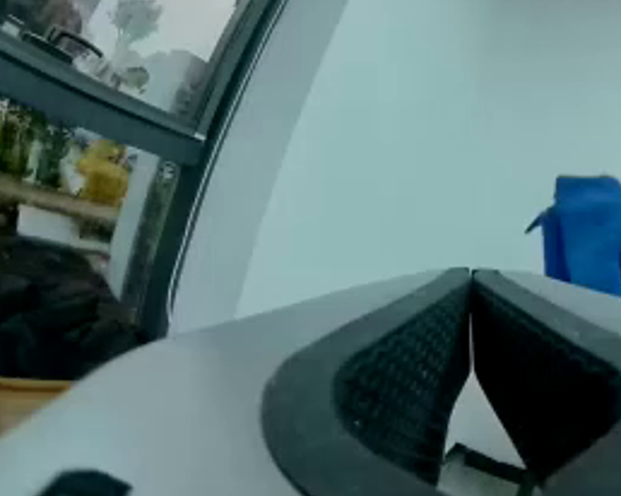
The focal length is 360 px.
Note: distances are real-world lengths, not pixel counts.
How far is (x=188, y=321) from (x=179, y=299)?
0.065 meters

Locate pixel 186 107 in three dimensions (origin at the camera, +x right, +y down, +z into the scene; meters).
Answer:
(-0.335, -0.334, 0.940)

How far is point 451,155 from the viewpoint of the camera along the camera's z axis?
132.7cm

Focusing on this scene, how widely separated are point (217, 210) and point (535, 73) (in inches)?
54.06

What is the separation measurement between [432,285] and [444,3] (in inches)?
50.79

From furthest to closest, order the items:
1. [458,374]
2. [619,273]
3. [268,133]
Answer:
[268,133], [619,273], [458,374]

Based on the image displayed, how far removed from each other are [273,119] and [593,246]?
760 mm

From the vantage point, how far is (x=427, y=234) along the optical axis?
131.1 cm

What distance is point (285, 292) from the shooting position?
96.7 cm

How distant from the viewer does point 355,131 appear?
0.946 m

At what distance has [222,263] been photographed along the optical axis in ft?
3.028

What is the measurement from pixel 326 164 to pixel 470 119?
0.836 meters

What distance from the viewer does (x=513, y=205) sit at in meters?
1.330

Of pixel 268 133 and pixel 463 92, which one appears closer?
pixel 268 133

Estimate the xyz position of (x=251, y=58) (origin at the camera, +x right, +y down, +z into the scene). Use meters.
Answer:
(-0.181, -0.470, 0.907)

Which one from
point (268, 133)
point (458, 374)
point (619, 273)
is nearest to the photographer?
point (458, 374)

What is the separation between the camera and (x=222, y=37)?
0.905 m

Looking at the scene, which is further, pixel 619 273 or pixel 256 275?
pixel 256 275

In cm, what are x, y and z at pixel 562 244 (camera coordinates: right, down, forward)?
(17.8, 1.0, 23.3)

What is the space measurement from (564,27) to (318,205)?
4.536ft

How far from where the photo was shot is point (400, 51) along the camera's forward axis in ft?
3.125

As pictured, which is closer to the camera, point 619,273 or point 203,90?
point 619,273

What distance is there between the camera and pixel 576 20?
1102 mm
